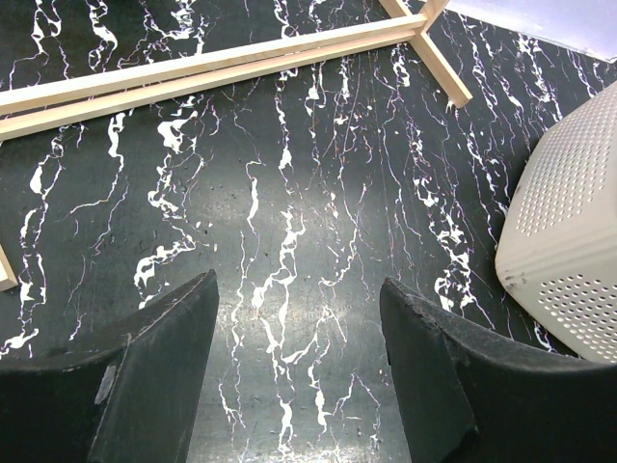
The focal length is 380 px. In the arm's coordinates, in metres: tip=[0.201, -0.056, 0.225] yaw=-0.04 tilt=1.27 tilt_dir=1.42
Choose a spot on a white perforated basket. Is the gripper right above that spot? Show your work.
White perforated basket: at (569, 222)
Where the gripper would land: (218, 339)
Gap right in the image ≈ 0.324 m
Gap up in the image ≈ 0.115 m
Image right, in the arm's axes = (cos(yaw), sin(yaw)) = (cos(-0.04), sin(-0.04)) = (0.999, -0.040)
Image up, in the arm's axes = (-sin(yaw), cos(yaw)) = (0.040, 0.999)
Move = gap right × image right + gap up × image up = 0.324 × (0.999, -0.040) + 0.115 × (0.040, 0.999) = (0.328, 0.102) m
Goal = tip + move = (0.201, -0.056) + (0.328, 0.102) = (0.529, 0.046) m
Distance to move = √(0.328² + 0.102²) = 0.343 m
Lined up (within 0.02 m)? 0.343 ≥ 0.02, so no
